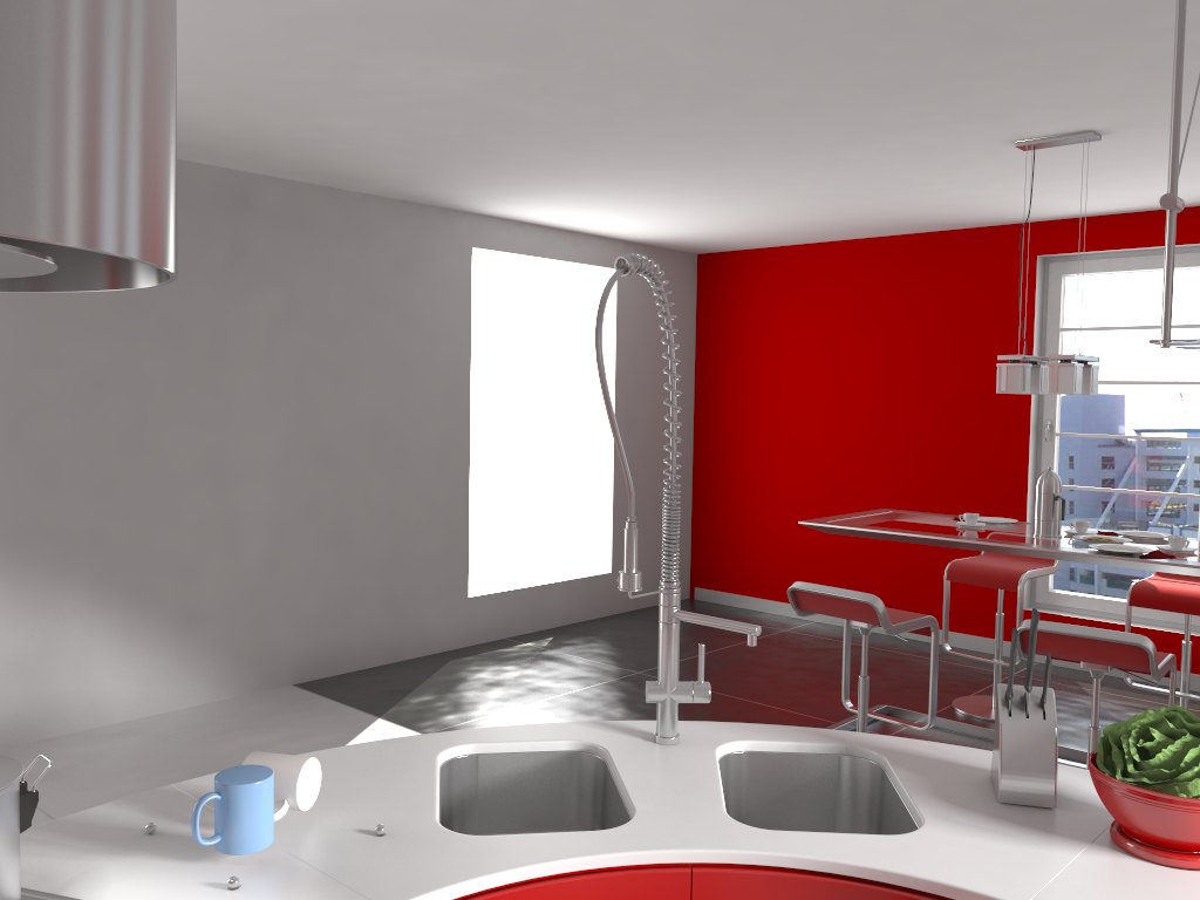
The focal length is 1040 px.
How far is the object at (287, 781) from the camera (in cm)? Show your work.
Endpoints: (244, 764), (320, 764)
True span ~ 11.6 cm
Span in the image = 320 - 244 = 76 px
Distance = focal length * true span / span in the image = 1040 * 11.6 / 76 = 158.7 cm
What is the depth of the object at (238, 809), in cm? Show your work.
Endpoints: (235, 766), (235, 855)
True span ~ 12.5 cm
Span in the image = 855 - 766 = 89 px
Distance = focal length * true span / span in the image = 1040 * 12.5 / 89 = 146.1 cm
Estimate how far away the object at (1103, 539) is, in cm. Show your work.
Endpoints: (1072, 539), (1124, 537)
True span ~ 20.1 cm
Span in the image = sqrt((1124 - 1072)**2 + (539 - 537)**2) = 52 px
Distance = focal length * true span / span in the image = 1040 * 20.1 / 52 = 402.0 cm
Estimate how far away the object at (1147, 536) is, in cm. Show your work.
Endpoints: (1118, 532), (1168, 537)
True span ~ 20.4 cm
Span in the image = sqrt((1168 - 1118)**2 + (537 - 532)**2) = 50 px
Distance = focal length * true span / span in the image = 1040 * 20.4 / 50 = 424.3 cm
